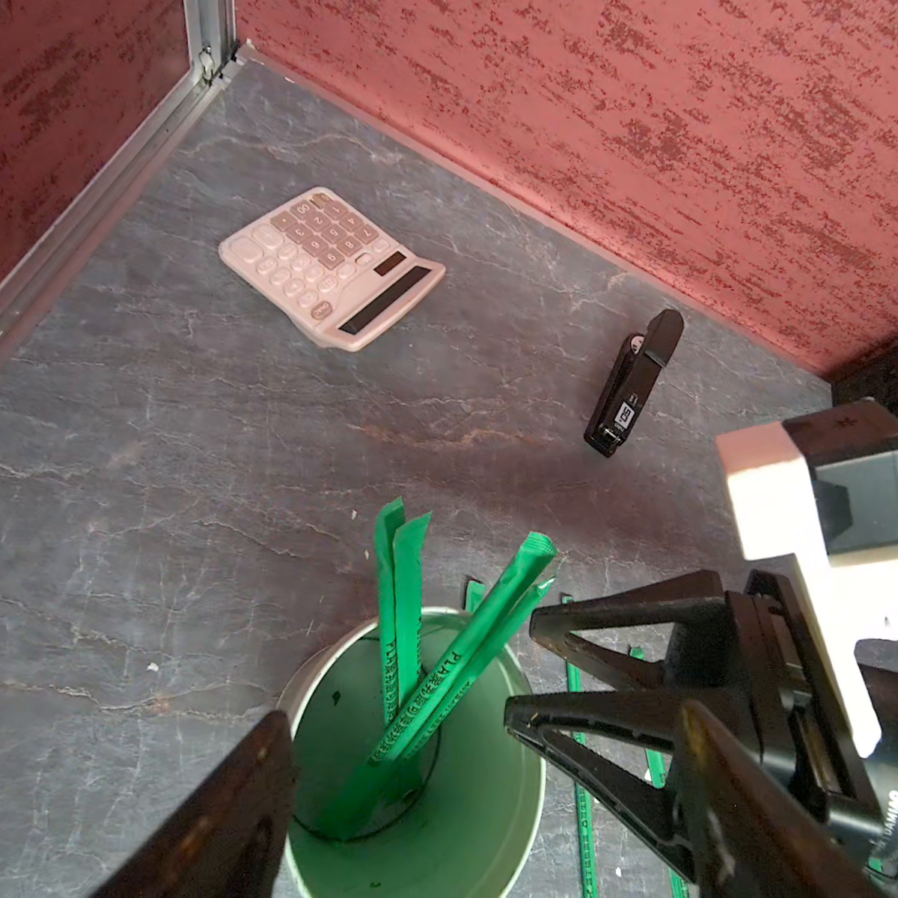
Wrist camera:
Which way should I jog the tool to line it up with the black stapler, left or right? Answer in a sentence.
In this image, the black stapler sits on the gripper's right.

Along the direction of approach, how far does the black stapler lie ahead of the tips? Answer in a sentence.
Along where the gripper points, the separation between its tips and the black stapler is 0.401 m.

